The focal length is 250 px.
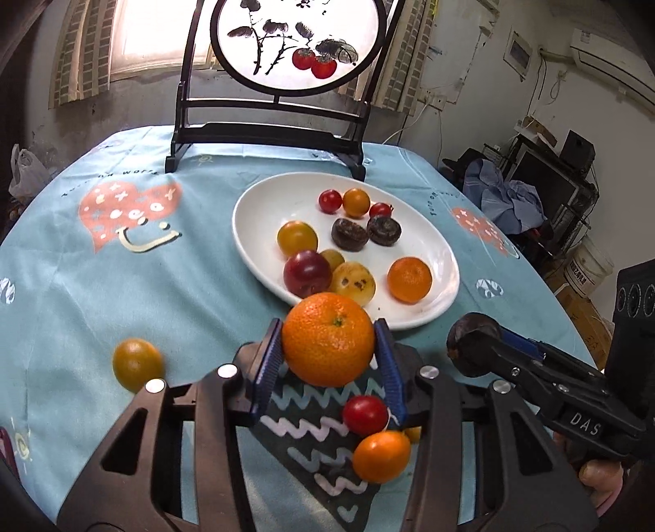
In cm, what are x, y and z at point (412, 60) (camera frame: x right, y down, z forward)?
(34.2, -79.9, 73.1)

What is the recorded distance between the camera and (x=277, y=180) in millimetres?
307

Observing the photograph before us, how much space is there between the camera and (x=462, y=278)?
0.952ft

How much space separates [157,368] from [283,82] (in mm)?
446

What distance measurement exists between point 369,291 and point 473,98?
1.460 meters

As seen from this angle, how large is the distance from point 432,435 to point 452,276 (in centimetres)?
23.3

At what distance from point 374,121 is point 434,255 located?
0.968 metres

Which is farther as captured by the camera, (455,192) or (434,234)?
(455,192)

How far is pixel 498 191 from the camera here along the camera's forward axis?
93.2 centimetres

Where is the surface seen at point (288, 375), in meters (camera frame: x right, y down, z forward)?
(-0.028, 0.083, 0.165)

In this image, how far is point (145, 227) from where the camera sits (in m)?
0.225

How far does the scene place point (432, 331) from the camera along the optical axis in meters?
0.227

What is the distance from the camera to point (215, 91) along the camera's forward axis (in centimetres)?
77.4

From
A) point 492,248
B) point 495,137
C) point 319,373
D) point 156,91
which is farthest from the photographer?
point 495,137

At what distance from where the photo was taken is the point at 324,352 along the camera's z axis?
9.9cm

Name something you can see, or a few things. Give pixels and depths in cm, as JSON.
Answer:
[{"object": "white oval plate", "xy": [262, 197], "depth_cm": 28.3}, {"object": "small mandarin", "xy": [409, 279], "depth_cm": 22.5}, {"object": "dark red plum", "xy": [307, 273], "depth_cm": 19.5}, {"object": "spotted yellow fruit", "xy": [353, 282], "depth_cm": 19.8}, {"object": "yellow-orange tomato", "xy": [298, 238], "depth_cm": 22.6}, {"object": "yellow-green tomato", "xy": [138, 364], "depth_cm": 11.0}]

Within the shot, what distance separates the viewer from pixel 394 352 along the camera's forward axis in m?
0.091

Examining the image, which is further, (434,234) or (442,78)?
(442,78)
